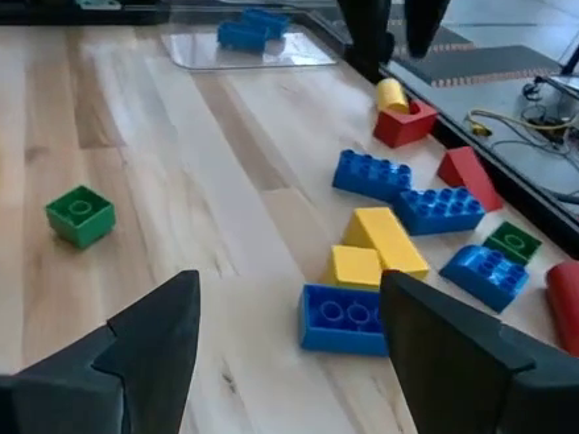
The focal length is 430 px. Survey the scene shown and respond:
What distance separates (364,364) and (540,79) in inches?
130.99

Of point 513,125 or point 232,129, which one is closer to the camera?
point 232,129

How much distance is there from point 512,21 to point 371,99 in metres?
4.521

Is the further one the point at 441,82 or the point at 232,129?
the point at 441,82

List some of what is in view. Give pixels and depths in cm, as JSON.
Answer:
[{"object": "single green block", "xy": [78, 215], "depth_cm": 26.6}]

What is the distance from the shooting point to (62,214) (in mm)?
274

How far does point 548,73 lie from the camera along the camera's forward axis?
335.0 cm

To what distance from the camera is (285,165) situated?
386mm

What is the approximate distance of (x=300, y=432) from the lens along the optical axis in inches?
8.48

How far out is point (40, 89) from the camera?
40.5cm

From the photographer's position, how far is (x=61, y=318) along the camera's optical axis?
23.1cm

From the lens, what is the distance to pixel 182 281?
0.310 feet

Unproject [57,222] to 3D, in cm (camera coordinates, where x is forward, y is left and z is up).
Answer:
(26.2, 15.1, -0.3)

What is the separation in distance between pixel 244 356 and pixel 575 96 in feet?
10.549

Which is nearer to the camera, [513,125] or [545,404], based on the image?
[545,404]

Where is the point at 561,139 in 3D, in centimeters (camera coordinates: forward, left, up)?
(259.1, -154.8, 44.7)

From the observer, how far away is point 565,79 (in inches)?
115.99
